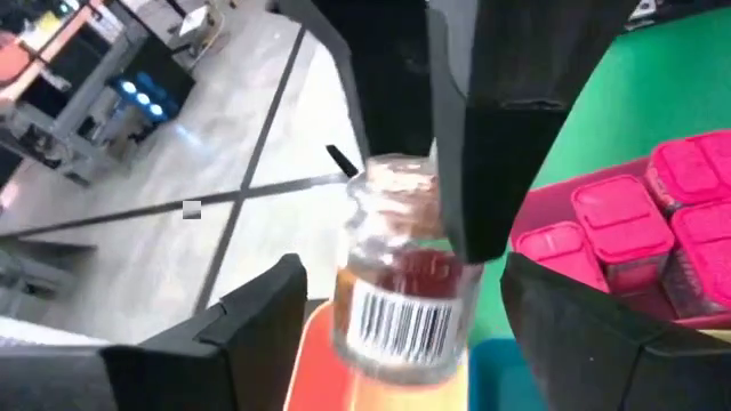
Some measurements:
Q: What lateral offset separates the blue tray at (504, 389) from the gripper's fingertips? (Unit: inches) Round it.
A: 4 in to the right.
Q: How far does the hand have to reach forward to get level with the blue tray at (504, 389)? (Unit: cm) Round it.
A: 15 cm.
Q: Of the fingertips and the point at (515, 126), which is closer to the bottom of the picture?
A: The fingertips.
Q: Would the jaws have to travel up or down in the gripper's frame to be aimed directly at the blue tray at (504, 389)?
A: Down.
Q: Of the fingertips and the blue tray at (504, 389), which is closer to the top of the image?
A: The fingertips.
